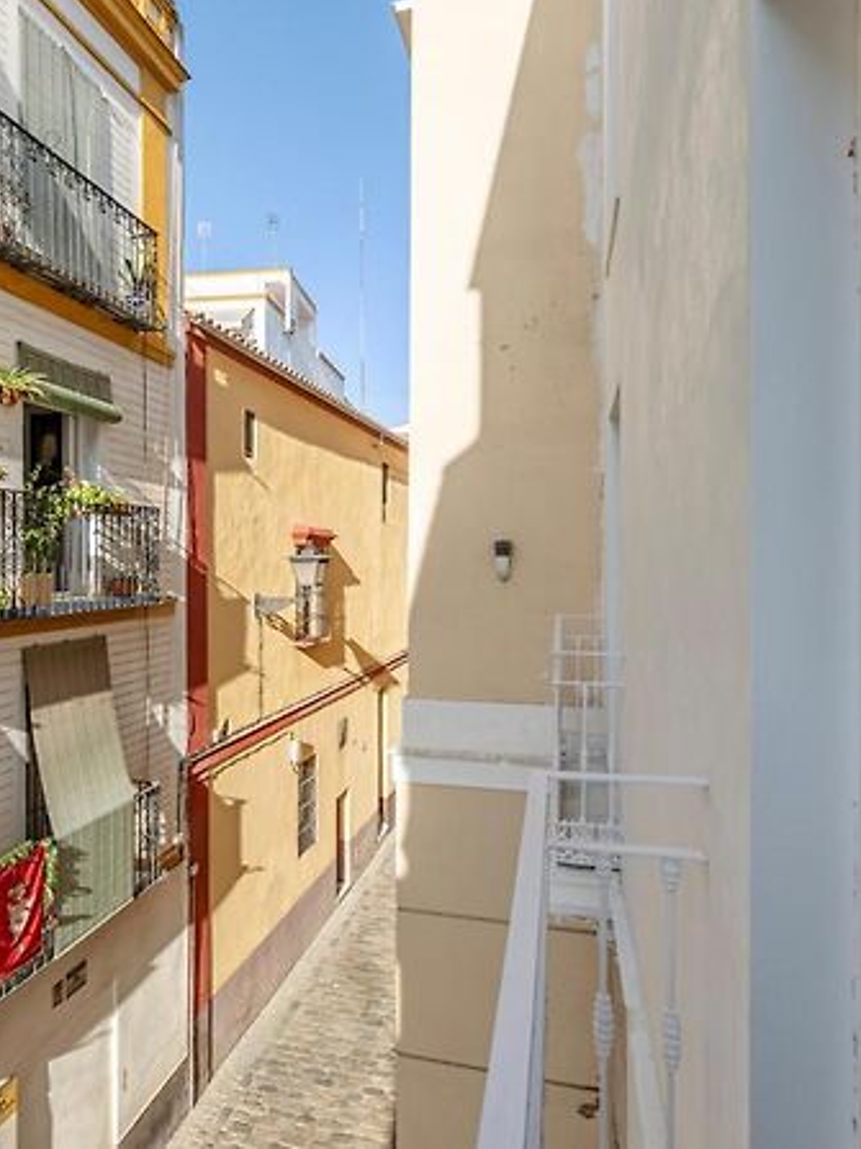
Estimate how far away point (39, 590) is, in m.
6.188
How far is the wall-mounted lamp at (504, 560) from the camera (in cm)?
557.8
